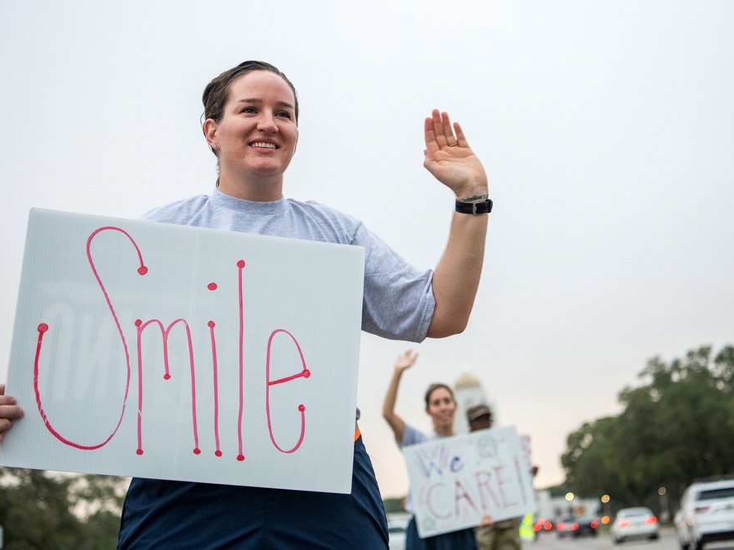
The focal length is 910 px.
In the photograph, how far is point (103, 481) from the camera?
259ft

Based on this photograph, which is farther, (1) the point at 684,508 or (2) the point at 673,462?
(2) the point at 673,462

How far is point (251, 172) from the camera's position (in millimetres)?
2411

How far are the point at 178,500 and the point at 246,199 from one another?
0.84 m

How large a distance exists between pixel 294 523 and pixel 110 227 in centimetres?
83

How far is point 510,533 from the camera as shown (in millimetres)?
6856

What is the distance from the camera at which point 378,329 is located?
7.89ft

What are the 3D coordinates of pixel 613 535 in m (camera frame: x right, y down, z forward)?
(11.56, 12.22, 42.61)

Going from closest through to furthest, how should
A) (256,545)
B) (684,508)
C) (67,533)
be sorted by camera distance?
(256,545) < (684,508) < (67,533)

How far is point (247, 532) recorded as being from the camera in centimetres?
202

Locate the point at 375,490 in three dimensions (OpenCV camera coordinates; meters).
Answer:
(0.02, 0.54, 2.26)

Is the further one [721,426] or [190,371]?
[721,426]

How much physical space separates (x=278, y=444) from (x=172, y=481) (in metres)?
0.26

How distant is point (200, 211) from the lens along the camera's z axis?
2.48 m

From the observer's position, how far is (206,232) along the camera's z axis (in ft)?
7.30

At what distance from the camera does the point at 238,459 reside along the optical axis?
2.07m

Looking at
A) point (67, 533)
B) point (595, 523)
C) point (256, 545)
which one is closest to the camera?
point (256, 545)

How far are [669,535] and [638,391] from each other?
98.7 feet

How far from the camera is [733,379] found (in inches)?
2881

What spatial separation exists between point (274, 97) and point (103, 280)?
69 centimetres

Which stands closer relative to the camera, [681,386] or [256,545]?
[256,545]

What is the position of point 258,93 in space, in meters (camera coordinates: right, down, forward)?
(-0.29, -0.49, 2.46)

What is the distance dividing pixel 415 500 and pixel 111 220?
4974mm
